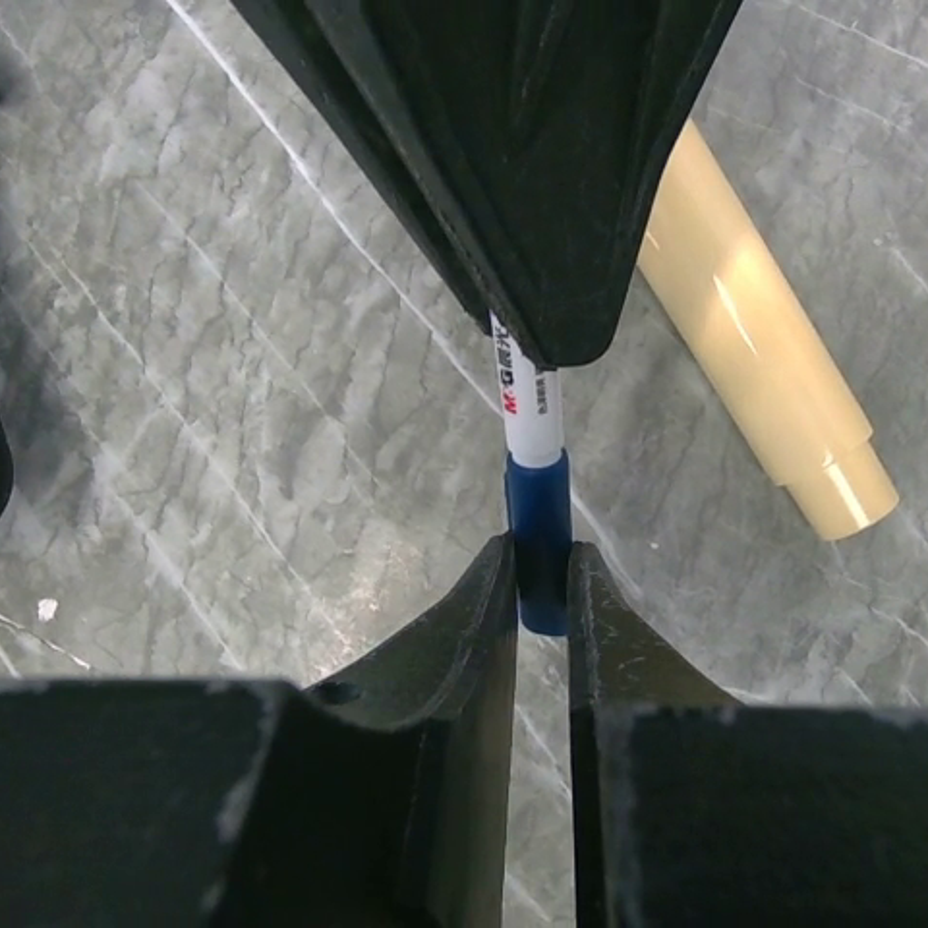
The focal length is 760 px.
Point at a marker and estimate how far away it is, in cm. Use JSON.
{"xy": [536, 464], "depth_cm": 12.9}
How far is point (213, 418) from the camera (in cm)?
22.5
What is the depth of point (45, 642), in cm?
22.0
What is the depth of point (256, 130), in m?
0.231
